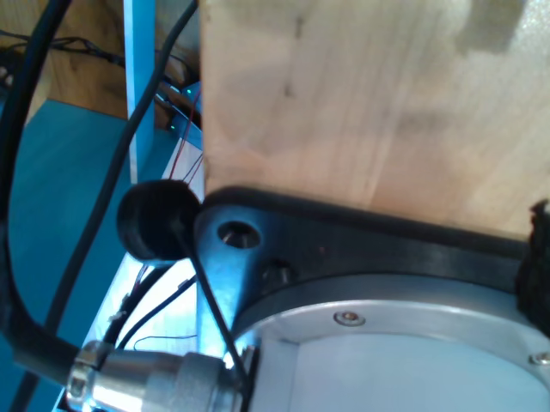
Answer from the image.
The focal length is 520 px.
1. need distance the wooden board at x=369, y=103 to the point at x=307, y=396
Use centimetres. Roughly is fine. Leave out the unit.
8
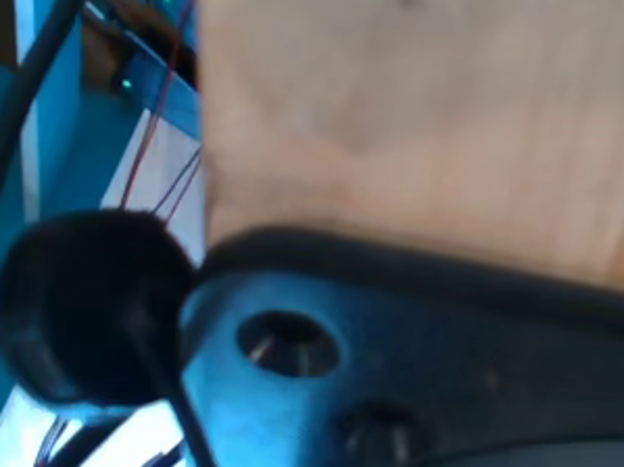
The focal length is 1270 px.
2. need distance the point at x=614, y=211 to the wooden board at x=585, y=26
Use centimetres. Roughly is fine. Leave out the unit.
2
